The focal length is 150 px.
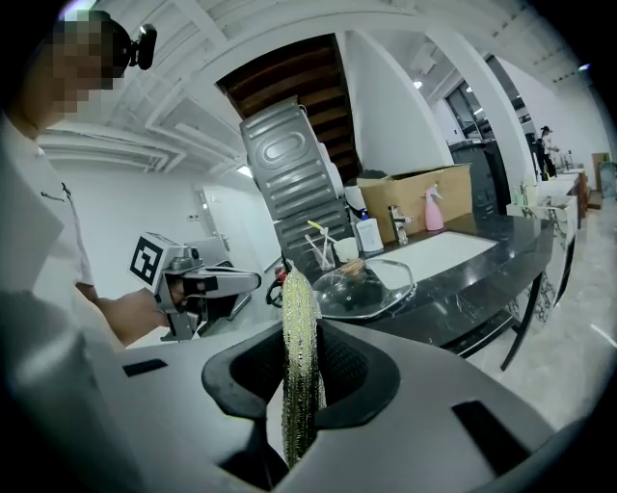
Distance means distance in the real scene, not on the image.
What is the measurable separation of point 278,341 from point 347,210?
0.982 metres

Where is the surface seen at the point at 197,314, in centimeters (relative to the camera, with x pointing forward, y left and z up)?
(16.7, 15.5, -9.7)

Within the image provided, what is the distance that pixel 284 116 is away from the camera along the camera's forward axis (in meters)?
0.822

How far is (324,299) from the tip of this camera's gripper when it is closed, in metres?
0.310

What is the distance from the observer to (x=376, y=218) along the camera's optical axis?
0.938m

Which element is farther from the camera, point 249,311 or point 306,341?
point 249,311

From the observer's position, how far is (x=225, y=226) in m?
2.443

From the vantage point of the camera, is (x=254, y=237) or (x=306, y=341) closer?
(x=306, y=341)

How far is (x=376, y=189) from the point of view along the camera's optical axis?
75.4 cm

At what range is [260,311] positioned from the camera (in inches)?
69.25

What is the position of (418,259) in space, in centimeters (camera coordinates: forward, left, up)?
(41.1, -37.2, -4.5)

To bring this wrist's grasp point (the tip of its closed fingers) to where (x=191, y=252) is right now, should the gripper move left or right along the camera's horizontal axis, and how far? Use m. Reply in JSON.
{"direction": "left", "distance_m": 0.175}

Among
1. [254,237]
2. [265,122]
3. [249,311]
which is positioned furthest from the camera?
[254,237]

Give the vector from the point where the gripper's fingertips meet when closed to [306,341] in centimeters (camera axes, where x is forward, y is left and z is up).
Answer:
(-3.0, -0.7, -0.3)

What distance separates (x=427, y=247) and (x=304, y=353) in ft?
2.008

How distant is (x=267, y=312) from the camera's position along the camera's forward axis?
169.1 cm

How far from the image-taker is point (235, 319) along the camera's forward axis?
1702 millimetres

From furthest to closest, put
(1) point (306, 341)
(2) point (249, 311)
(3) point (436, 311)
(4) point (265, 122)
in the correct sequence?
(2) point (249, 311) > (4) point (265, 122) > (3) point (436, 311) > (1) point (306, 341)

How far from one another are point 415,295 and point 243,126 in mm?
1368

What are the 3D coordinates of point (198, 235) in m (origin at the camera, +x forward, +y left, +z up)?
(1.893, 1.627, 0.160)

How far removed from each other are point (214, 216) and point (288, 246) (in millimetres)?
1971

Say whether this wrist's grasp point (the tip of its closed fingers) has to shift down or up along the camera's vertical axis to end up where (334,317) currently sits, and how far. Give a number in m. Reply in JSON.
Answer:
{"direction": "down", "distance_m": 0.107}

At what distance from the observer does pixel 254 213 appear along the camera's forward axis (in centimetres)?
363.2

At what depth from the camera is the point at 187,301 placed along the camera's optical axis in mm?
162

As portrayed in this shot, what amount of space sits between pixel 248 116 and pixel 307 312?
2.123 metres

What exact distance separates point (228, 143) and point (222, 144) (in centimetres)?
19.1

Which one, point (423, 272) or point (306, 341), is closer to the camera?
point (306, 341)
